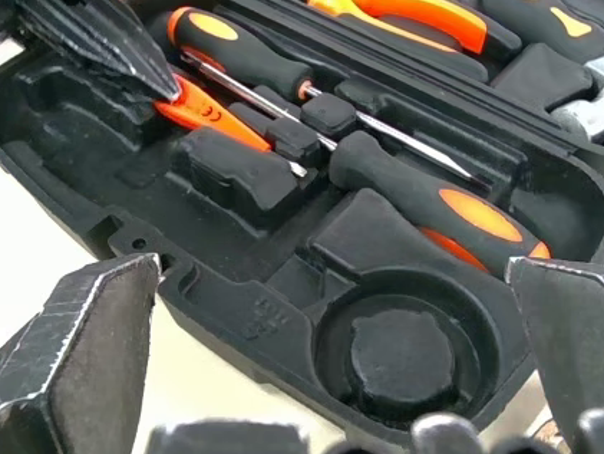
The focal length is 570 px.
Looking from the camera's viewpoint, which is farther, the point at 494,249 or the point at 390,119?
the point at 390,119

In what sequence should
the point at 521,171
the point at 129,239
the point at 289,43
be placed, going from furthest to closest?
1. the point at 289,43
2. the point at 521,171
3. the point at 129,239

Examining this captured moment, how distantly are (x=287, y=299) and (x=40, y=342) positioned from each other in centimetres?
13.0

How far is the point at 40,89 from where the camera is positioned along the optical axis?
25.4 cm

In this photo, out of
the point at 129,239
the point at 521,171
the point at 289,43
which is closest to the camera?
the point at 129,239

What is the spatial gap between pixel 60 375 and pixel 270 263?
15.3 cm

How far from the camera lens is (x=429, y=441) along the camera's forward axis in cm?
4.9

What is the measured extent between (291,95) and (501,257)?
0.386 ft

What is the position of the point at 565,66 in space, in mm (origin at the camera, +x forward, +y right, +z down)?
(261, 120, -73)

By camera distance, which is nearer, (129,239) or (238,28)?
(129,239)

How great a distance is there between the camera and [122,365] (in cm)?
7.9

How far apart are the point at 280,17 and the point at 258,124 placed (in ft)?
0.21

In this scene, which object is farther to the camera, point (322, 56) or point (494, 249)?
point (322, 56)

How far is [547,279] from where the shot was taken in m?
0.09

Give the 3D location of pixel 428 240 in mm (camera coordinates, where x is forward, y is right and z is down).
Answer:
(201, 45, 5)

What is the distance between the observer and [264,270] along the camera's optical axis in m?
0.21

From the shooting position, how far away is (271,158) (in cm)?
22.7

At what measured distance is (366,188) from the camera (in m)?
0.21

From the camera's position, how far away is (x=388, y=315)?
7.27 inches

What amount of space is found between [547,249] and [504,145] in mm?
50

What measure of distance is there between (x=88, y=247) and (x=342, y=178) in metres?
0.10

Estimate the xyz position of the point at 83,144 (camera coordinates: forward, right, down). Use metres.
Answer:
(0.245, -0.094, -0.035)

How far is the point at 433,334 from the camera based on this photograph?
0.590ft
